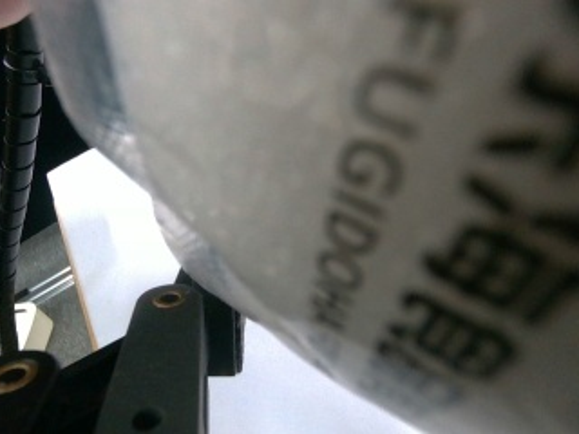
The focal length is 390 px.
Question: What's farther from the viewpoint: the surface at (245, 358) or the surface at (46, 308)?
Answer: the surface at (46, 308)

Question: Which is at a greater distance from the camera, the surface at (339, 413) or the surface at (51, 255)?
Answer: the surface at (51, 255)

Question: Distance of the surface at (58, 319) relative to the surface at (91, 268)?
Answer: 1034 mm

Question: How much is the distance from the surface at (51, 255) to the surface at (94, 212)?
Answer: 1150 mm

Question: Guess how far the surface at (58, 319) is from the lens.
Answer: 1129 mm

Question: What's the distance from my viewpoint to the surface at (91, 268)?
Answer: 287 mm

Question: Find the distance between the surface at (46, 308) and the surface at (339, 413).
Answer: 1257 mm

